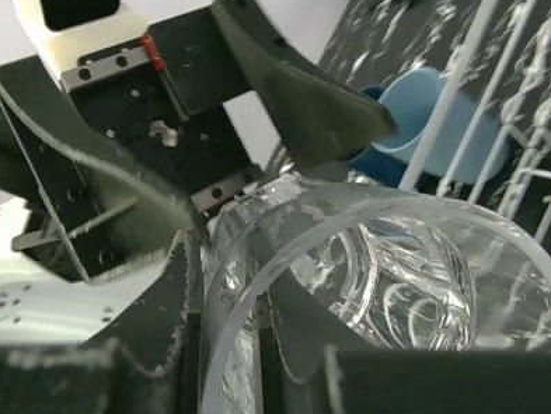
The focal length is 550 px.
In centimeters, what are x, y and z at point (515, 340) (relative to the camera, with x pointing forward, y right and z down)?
(15.9, 6.7, 3.7)

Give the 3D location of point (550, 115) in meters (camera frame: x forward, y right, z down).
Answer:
(0.475, 0.232, -0.078)

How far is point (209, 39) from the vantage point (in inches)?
10.92

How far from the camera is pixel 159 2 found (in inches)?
30.15

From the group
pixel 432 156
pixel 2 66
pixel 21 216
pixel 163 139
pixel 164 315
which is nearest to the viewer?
pixel 164 315

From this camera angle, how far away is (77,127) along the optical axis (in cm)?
20.9

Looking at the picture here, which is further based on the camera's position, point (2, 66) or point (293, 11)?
point (293, 11)

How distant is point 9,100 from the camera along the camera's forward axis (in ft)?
0.688

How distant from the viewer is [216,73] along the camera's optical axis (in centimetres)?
27.5

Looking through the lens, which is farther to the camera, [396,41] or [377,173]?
[396,41]

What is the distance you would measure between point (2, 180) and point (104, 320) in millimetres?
265

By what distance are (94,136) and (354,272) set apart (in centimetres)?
10.8

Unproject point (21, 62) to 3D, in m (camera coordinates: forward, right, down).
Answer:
(0.221, -0.107, -0.061)

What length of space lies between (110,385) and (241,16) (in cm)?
25.5

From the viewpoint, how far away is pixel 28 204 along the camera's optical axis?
0.342m

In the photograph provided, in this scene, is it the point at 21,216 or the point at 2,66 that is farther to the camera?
the point at 21,216

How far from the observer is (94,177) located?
215 millimetres

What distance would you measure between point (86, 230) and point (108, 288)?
0.355 meters

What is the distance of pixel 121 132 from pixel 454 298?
0.165 meters

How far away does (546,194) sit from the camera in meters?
0.451

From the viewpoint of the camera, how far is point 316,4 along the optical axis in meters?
0.857

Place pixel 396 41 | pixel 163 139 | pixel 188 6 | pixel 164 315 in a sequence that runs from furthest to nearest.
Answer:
pixel 188 6, pixel 396 41, pixel 163 139, pixel 164 315
